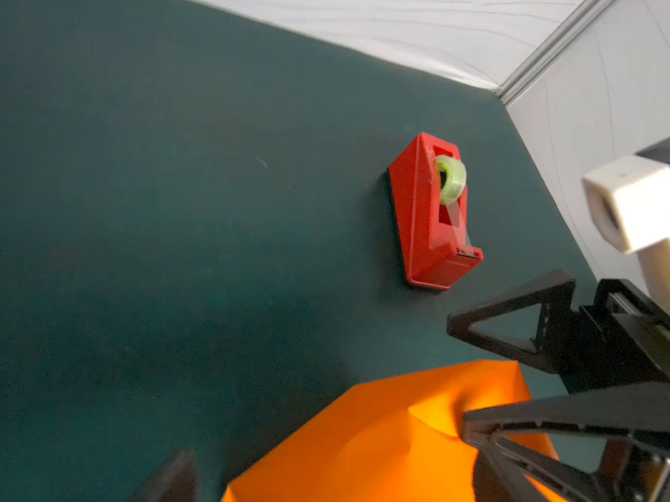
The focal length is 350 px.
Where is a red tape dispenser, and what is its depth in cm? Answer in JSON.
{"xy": [431, 216], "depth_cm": 35.8}
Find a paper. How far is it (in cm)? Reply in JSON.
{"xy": [369, 484], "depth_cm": 14.0}
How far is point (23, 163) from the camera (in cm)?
24.9
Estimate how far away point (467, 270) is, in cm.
36.0
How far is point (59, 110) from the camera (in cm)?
27.6
